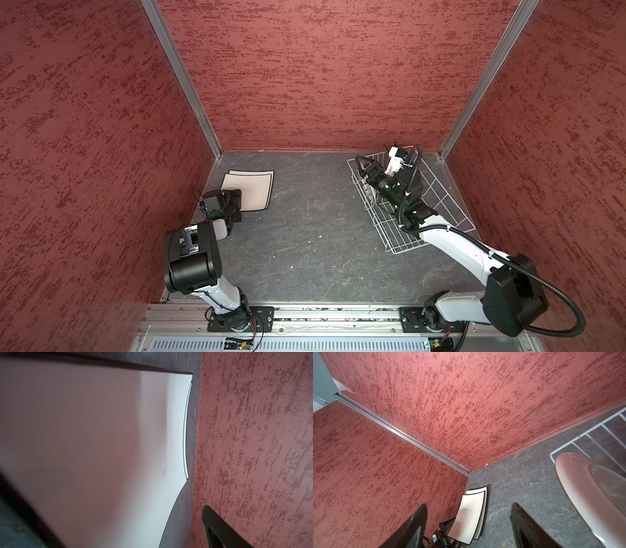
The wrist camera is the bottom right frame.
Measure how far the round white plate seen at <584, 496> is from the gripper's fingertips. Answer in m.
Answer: about 0.140 m
